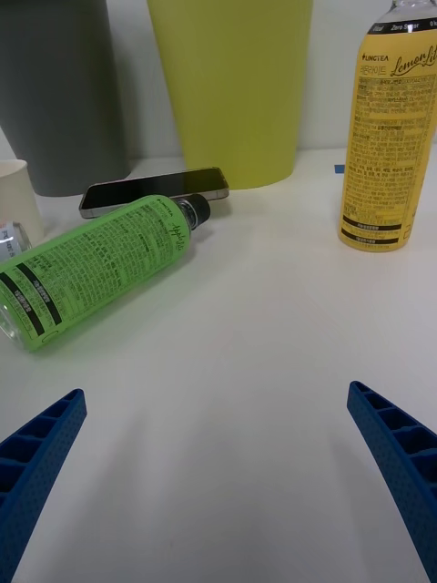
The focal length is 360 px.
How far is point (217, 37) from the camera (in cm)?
36.7
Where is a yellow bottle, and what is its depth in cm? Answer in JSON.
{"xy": [386, 137], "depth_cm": 26.3}
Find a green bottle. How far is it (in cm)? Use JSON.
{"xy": [100, 268], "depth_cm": 25.8}
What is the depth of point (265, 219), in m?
0.40
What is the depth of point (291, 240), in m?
0.35
